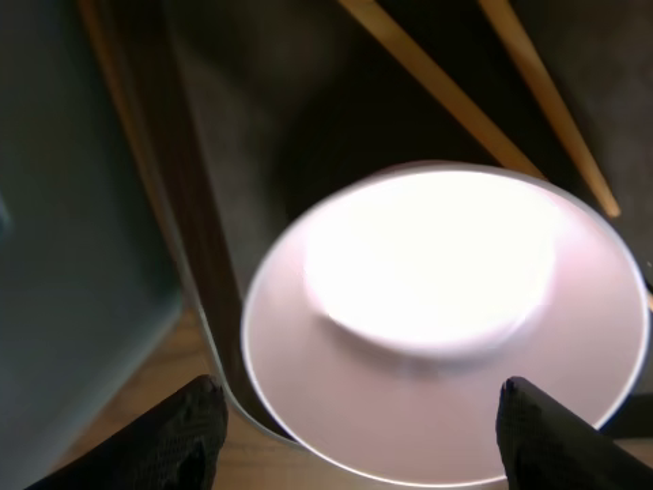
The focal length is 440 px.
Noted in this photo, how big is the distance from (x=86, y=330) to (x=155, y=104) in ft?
0.25

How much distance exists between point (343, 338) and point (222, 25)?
120 millimetres

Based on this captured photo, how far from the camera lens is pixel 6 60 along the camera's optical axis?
12.5 cm

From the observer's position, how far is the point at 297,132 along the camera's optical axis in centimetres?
15.2

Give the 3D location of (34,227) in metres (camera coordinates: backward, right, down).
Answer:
(-0.129, -0.082, -0.005)

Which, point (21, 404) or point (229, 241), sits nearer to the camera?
point (21, 404)

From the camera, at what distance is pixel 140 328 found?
0.17 m

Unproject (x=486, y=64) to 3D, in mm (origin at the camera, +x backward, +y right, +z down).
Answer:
(-135, 50, -56)

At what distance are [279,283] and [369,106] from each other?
66 mm

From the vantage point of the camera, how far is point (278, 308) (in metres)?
0.15

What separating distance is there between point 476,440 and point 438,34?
138mm

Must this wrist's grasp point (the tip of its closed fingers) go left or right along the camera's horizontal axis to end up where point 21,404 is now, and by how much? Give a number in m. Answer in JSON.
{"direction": "left", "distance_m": 0.085}

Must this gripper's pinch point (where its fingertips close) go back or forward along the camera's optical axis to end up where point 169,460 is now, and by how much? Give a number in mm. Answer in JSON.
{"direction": "back", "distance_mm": 23}

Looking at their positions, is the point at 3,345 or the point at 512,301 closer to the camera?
the point at 3,345

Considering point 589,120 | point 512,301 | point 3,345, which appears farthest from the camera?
point 512,301

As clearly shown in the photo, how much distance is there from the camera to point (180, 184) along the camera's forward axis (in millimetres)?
164

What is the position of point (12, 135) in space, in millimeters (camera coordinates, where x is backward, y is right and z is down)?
(-125, -85, -30)

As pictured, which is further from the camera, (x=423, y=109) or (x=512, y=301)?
(x=512, y=301)

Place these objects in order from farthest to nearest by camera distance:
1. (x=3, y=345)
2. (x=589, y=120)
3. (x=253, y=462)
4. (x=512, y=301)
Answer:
1. (x=253, y=462)
2. (x=512, y=301)
3. (x=589, y=120)
4. (x=3, y=345)

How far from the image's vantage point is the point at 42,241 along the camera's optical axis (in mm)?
131

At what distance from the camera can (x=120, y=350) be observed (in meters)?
0.16

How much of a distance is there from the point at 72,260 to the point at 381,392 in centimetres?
11.8

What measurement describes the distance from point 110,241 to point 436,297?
0.12 m

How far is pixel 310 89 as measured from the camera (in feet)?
0.47

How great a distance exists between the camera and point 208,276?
0.18m

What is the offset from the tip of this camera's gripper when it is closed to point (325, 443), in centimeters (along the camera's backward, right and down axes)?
(-5.9, -0.5, 3.5)

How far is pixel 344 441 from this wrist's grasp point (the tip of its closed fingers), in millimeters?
72
